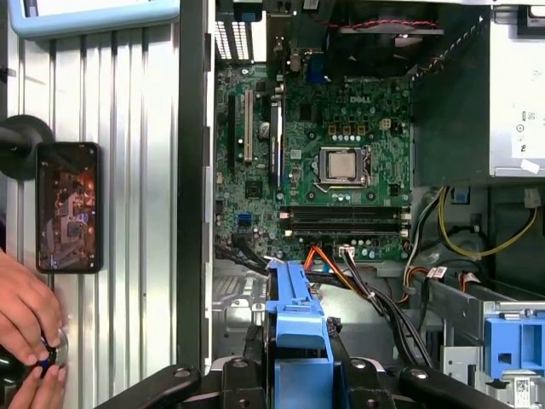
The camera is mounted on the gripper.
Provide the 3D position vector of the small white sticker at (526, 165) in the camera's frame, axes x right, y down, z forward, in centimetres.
(21.4, -3.6, 28.1)

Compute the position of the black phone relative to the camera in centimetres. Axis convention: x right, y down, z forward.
(-25.5, 2.5, 42.0)

